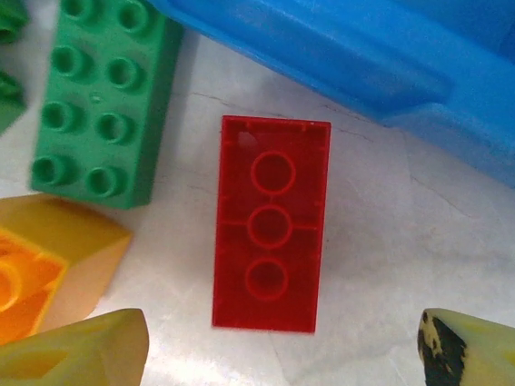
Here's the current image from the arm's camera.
After a 90-degree clockwise rotation of the image, is the upside-down red brick at pixel (271, 222) positioned above or below the green brick at pixel (102, 93)?
A: above
B: below
Answer:
B: below
If you cut the picture in two and binned the half without the green brick at pixel (102, 93), which half, left or right, did you bin?
A: right
B: left
Answer:
A: right
